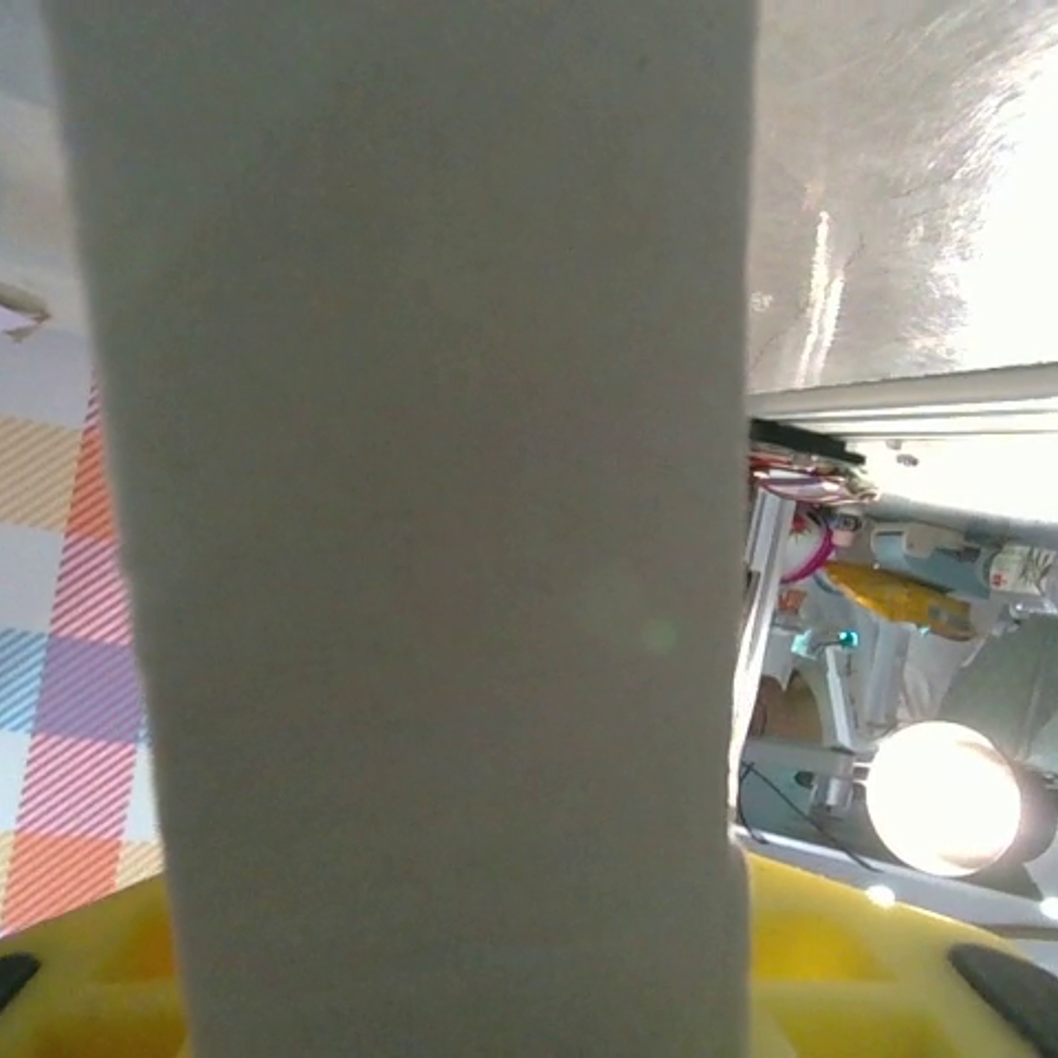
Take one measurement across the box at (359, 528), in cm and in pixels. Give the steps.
Actual span ~ 3.8 cm
Edge pixels: (122, 528), (741, 528)
Span in the image = 741 - 122 = 619 px
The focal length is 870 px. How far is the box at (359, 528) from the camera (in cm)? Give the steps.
Depth = focal length * actual span / span in the image = 870 * 3.8 / 619 = 5.3 cm
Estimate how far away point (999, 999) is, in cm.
5.7
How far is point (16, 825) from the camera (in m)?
0.740
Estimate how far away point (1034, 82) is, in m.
0.098
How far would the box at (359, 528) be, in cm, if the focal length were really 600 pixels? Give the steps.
Depth = focal length * actual span / span in the image = 600 * 3.8 / 619 = 3.7 cm
